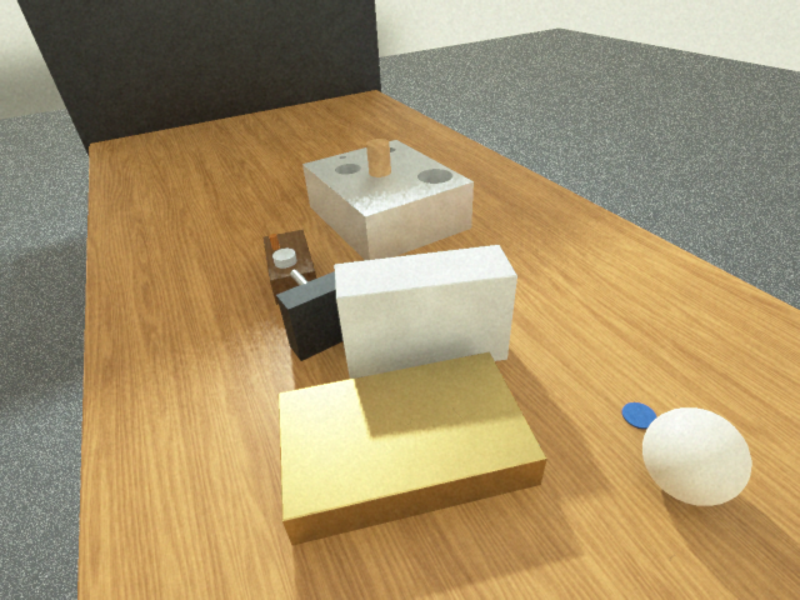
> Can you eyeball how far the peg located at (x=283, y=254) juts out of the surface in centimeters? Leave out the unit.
1
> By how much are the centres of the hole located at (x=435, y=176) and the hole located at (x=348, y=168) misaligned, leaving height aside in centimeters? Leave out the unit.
11
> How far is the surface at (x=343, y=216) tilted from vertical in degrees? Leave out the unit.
0
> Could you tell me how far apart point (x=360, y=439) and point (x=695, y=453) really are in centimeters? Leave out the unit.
20
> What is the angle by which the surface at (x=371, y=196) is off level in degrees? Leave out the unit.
0
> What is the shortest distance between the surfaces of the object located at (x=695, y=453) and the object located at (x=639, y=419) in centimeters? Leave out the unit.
2
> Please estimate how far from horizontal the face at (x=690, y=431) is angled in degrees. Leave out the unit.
23
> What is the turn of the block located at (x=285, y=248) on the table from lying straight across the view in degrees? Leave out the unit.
73
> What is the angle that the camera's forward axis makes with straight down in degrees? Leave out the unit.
52
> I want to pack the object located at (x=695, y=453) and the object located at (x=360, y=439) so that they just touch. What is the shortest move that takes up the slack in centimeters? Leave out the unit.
6
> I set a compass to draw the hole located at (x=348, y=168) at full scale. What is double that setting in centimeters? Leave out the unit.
3
